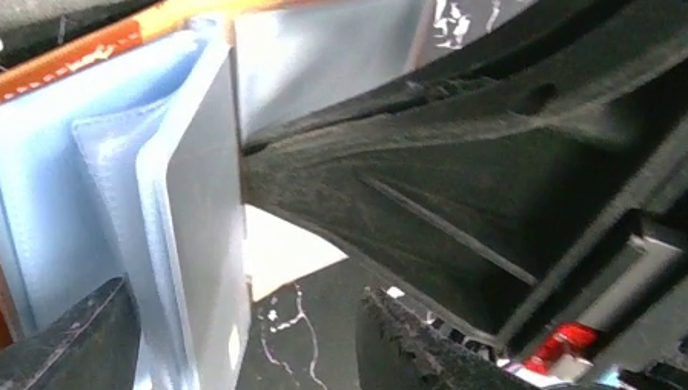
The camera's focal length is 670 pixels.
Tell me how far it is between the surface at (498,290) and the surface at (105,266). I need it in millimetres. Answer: Close to 95 millimetres.
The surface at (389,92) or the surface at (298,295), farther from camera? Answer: The surface at (298,295), I'd say.
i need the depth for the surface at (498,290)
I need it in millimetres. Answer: That's 170 millimetres.
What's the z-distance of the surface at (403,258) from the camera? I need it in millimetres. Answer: Somewhere near 175 millimetres.
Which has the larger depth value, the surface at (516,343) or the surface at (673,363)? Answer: The surface at (673,363) is deeper.
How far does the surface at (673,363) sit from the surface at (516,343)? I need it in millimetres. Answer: Best guess: 246 millimetres.
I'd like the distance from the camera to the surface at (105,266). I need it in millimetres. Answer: Its depth is about 142 millimetres.
